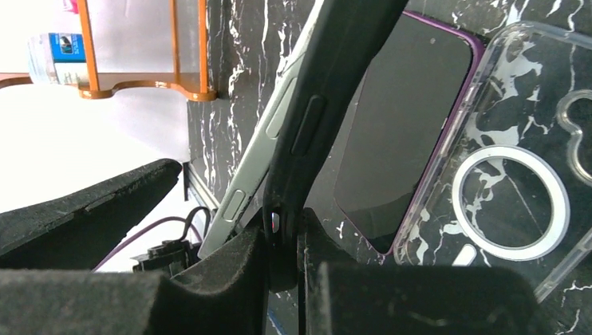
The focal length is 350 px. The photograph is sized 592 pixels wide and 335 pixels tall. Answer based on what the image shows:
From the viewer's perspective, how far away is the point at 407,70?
19.8 cm

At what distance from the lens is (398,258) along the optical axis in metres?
0.228

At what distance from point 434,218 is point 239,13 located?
12.90 inches

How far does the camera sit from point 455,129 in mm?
179

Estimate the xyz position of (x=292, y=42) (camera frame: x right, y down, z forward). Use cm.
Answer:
(-0.3, -11.2, 31.2)

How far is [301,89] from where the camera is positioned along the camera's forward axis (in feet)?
0.225

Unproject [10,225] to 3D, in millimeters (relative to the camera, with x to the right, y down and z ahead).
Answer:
(-89, 18, 108)

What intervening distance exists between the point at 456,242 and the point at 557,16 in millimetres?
116

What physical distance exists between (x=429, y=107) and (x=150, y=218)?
2.316ft

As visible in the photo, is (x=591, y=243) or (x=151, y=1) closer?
(x=591, y=243)

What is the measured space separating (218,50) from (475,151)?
40.3cm

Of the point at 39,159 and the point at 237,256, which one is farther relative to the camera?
the point at 39,159

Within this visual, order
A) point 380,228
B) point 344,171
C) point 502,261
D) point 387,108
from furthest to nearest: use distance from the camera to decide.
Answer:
point 344,171
point 380,228
point 387,108
point 502,261

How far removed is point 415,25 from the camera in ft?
0.612

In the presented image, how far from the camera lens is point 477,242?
0.178m

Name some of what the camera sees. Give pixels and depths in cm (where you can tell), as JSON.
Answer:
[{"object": "silver-edged phone", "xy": [271, 131]}, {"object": "purple phone", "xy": [403, 131], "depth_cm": 20.8}, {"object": "ring", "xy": [538, 163]}, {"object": "black phone case", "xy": [339, 59], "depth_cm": 6.3}]

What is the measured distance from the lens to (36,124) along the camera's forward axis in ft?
1.950

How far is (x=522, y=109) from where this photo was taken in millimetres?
150
